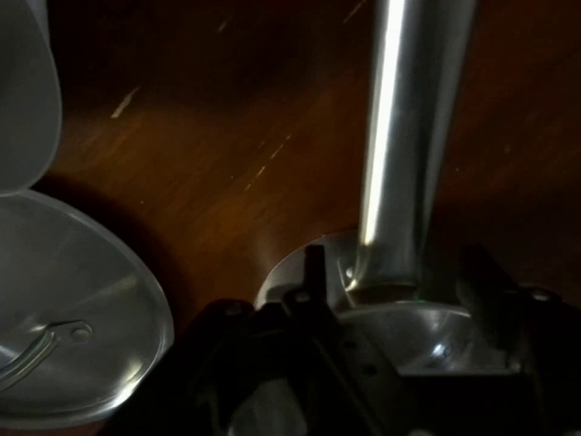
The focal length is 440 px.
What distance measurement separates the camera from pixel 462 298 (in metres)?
0.163

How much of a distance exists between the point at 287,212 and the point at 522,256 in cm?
14.2

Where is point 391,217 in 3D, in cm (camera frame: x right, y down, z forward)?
(3.5, 0.0, 15.3)

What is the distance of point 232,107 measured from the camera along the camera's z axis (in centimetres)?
20.8

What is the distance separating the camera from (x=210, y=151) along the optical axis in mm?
219

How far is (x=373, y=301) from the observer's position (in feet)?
0.556

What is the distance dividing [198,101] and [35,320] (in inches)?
6.42

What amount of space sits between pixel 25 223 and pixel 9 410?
0.156m

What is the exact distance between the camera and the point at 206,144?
217mm

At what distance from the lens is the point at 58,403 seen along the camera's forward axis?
30.4 centimetres

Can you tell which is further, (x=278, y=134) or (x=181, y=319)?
(x=181, y=319)

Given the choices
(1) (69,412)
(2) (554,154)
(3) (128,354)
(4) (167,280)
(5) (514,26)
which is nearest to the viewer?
(5) (514,26)

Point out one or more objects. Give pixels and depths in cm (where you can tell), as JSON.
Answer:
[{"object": "round metal lid", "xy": [45, 284], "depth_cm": 25.1}, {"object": "handle", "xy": [399, 151]}]

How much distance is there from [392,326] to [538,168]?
4.83 inches

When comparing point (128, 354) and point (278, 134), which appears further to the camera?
point (128, 354)

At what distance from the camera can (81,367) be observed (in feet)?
0.937

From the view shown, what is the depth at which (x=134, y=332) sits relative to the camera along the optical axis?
0.894 ft

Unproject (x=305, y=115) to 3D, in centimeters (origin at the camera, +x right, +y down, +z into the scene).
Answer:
(0.7, -4.9, 21.0)
